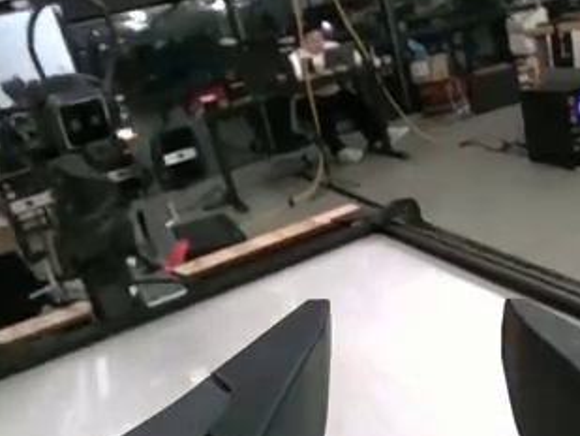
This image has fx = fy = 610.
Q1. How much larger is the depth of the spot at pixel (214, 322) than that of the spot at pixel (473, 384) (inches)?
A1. 10.3 inches.

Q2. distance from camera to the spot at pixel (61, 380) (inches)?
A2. 27.3 inches.

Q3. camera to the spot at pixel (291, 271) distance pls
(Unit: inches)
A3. 32.1 inches.

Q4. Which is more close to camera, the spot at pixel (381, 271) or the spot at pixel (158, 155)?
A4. The spot at pixel (158, 155).

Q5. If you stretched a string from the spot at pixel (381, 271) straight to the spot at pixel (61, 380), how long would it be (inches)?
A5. 14.7 inches.

